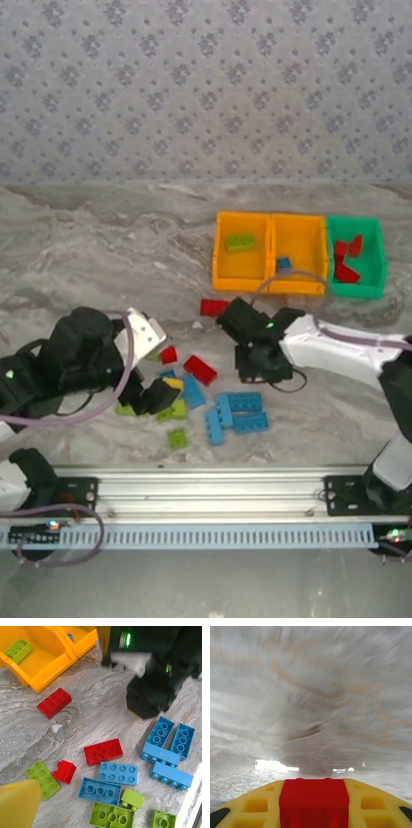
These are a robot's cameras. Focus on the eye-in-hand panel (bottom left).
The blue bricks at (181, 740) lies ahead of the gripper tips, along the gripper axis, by 20 centimetres.
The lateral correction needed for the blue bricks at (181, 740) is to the right.
